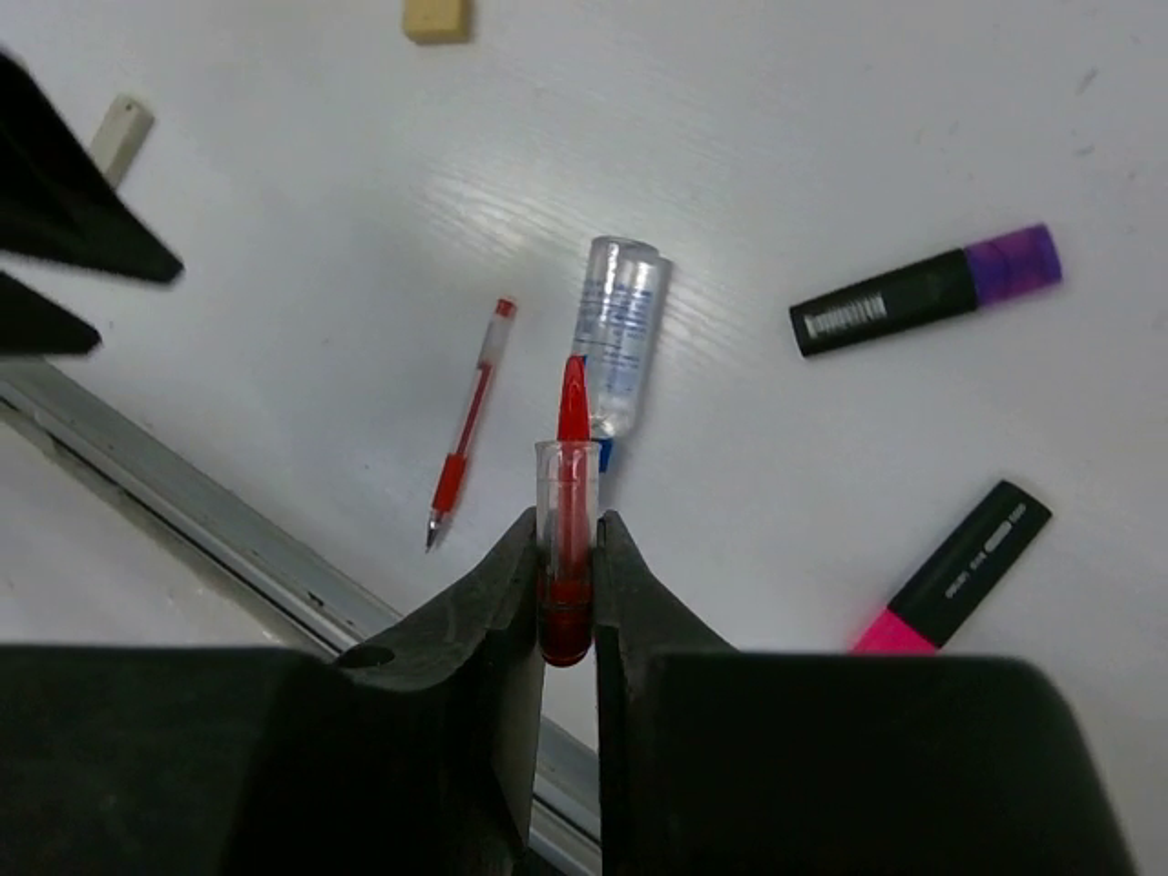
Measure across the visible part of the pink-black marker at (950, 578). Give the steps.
Actual size ≈ 2.7 cm
Opposite edges: (927, 558), (979, 604)
Size in pixels = sqrt((979 - 927)^2 + (604 - 558)^2) = 69 px
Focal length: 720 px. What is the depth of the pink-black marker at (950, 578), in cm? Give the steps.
Distance = focal length * actual size / size in pixels = 720 * 2.7 / 69 = 28.2 cm
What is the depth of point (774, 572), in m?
0.329
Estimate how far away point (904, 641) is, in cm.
30.3
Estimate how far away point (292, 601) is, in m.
0.415
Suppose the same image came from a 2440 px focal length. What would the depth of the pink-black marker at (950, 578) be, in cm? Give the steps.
Distance = focal length * actual size / size in pixels = 2440 * 2.7 / 69 = 95.5 cm
